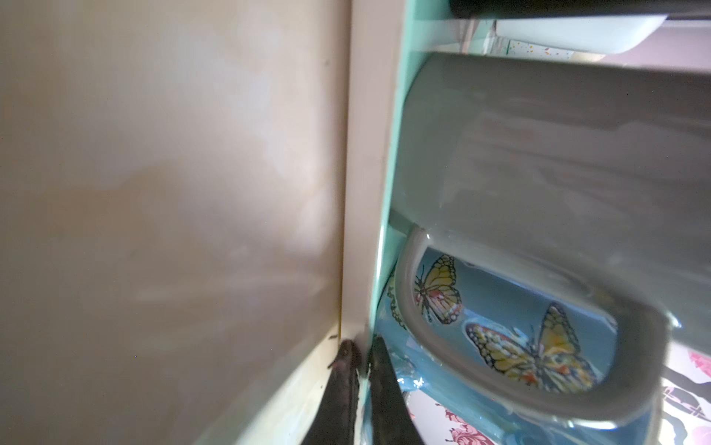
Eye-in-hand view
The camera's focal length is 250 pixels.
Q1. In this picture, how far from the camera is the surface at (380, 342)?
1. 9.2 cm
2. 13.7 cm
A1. 1.

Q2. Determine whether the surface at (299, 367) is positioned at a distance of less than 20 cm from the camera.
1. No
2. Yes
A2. 2.

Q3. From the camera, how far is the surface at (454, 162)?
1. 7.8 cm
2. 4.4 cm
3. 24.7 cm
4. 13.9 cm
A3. 1.

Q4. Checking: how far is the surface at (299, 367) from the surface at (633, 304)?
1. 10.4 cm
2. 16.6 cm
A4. 1.

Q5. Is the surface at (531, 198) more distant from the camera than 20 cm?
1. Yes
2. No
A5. 2.

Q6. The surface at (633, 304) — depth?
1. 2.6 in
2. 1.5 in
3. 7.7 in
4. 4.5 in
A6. 1.

